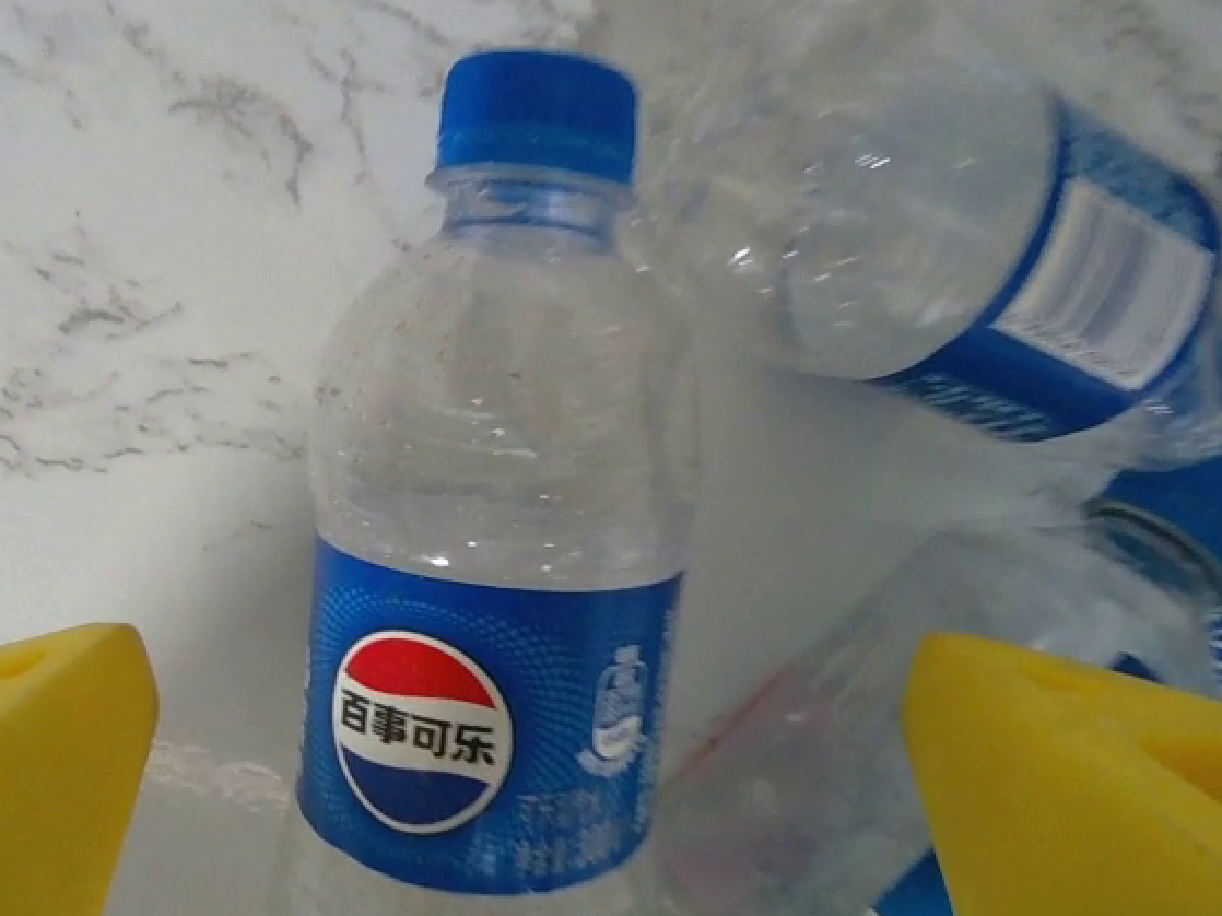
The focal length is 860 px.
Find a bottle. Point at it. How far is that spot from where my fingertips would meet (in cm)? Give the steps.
Where the fingertips would meet: pixel (528, 674), depth ≈ 9.5 cm
Bottle: pixel (903, 219), depth ≈ 12.5 cm
Forward = object depth - fingertip depth = 12.5 - 9.5 = 3.0 cm
Right of the fingertips ≈ 5.5 cm
Down from the fingertips ≈ -5.7 cm
Distance = √(forward² + right² + down²) = √(3.0² + 5.5² + (-5.7)²) = 8.5 cm
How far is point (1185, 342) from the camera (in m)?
0.136
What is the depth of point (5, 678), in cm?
7.9
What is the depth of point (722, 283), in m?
0.147
